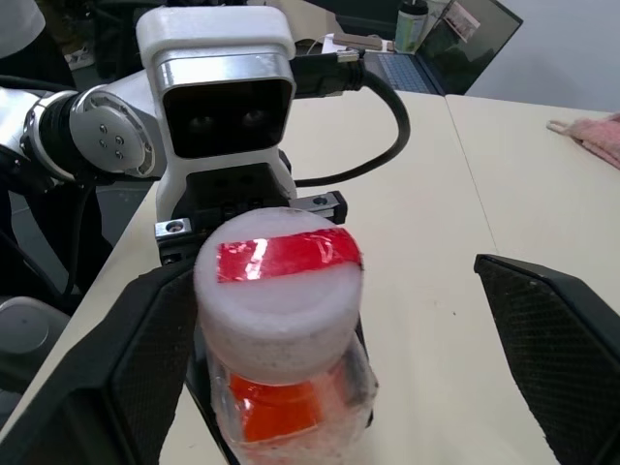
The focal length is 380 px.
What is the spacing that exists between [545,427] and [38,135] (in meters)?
0.313

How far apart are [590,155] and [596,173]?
5.1cm

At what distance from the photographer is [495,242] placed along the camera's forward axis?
0.417m

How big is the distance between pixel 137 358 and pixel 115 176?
251mm

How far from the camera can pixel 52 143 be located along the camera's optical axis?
25.7 cm

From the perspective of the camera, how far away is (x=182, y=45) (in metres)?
0.105

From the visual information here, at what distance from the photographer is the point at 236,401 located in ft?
0.344

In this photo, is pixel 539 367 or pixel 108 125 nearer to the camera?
pixel 539 367

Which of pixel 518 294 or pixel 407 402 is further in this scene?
pixel 407 402

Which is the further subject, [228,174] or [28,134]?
[28,134]

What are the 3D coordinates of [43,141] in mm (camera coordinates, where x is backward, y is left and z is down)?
(-259, 181, -62)

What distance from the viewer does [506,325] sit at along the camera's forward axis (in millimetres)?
88

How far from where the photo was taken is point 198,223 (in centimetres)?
14.5

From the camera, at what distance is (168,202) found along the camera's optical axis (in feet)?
0.507

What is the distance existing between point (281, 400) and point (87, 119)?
0.217 meters

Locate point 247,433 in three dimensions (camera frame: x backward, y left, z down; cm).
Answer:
(-10.5, 1.6, 5.6)

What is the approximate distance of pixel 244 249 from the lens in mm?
93

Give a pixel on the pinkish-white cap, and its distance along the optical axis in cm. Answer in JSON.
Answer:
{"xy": [278, 292], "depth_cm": 8.8}
